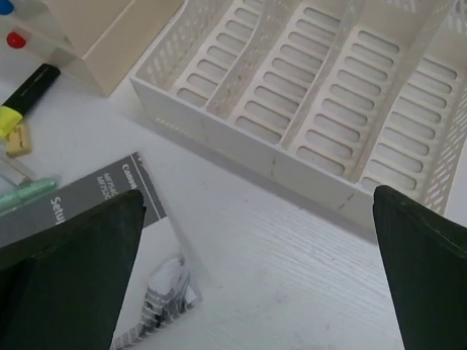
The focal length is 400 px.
- Am I to the right of the blue knob at pixel (1, 5), meaning I should slide left? (Y/N)
- Y
- Along the line the hand is pointing, how far ahead of the fingertips does the red knob at pixel (17, 40) lie?
- Roughly 297 millimetres
- The blue knob at pixel (1, 5): how far in front of the fingers, along the direction the hand points?
- Roughly 257 millimetres
- If I wanted my jaws lined up with the yellow highlighter at pixel (21, 101), how far would I slide sideways?
- 273 millimetres to the left
- How far ahead of the fingertips is the yellow highlighter at pixel (21, 101), measured along the gripper's pointing direction?
- Roughly 241 millimetres
- Do we move right or left to line up with the red knob at pixel (17, 40)?
- Left
